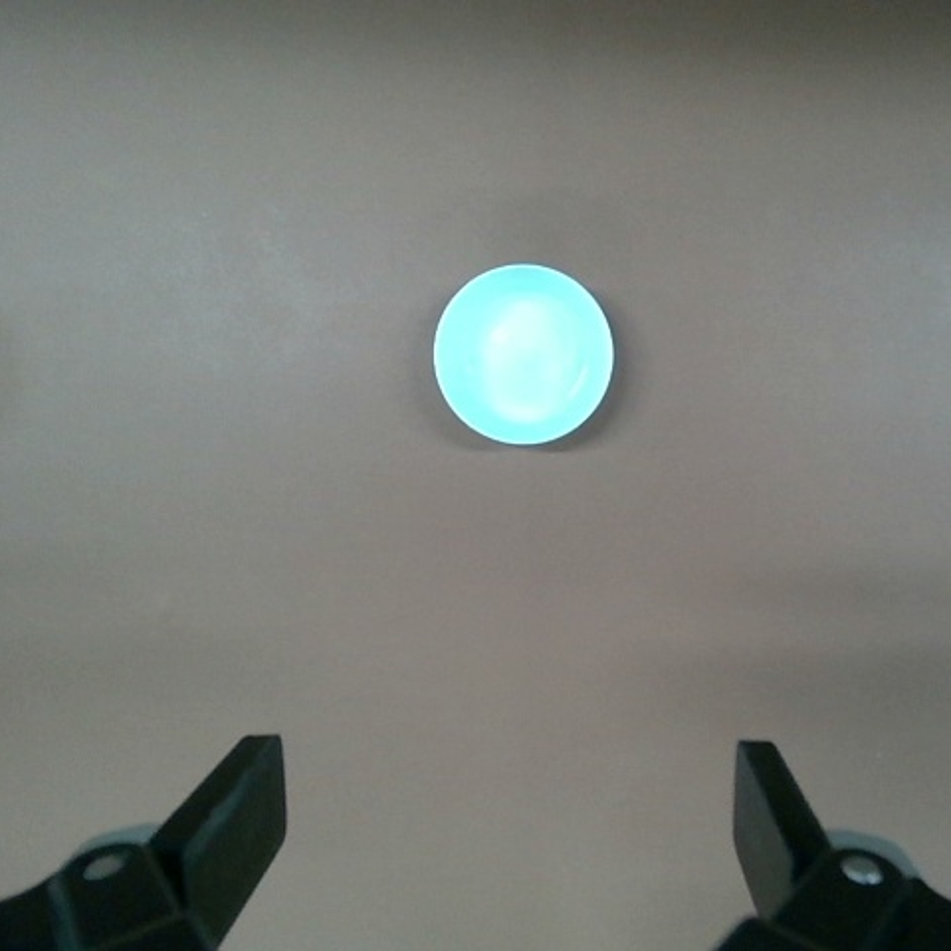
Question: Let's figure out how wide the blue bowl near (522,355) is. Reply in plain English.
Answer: About 4.9 inches across.

